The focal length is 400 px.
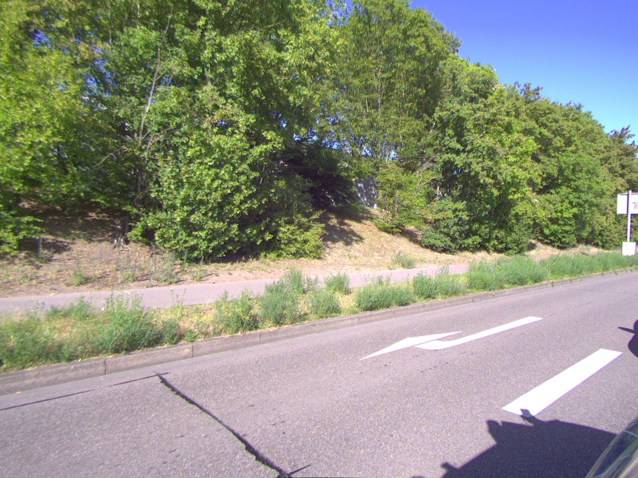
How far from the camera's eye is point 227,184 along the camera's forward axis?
10194mm

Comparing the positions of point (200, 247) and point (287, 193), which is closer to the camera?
point (200, 247)

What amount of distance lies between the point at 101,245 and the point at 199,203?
2.63 meters

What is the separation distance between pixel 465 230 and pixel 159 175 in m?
14.1

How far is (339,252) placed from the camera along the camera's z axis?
14462mm

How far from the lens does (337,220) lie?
17.7 metres

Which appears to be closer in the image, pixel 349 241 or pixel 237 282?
pixel 237 282

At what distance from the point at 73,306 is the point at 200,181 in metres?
4.77

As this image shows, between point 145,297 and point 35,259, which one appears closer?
point 145,297

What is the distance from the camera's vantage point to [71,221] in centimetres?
1054

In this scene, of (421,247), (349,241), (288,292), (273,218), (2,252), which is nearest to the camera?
(288,292)

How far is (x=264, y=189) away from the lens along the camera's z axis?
37.5 feet

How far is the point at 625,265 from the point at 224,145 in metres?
19.9

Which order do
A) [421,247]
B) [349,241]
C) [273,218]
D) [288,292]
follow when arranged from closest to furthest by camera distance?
[288,292] < [273,218] < [349,241] < [421,247]

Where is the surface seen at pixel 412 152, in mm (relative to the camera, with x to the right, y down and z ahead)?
(5203, -4623, 21995)

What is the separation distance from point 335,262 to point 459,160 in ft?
23.8

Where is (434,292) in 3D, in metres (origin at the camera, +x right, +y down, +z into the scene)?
(2.57, 1.16, 8.85)

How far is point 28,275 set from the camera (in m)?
7.85

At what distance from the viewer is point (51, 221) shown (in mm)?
10144

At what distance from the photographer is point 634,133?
37734mm

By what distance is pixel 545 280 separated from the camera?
12746 millimetres

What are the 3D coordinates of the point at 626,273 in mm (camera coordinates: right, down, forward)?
(13422, 1454, 17360)

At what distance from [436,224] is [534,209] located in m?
6.69
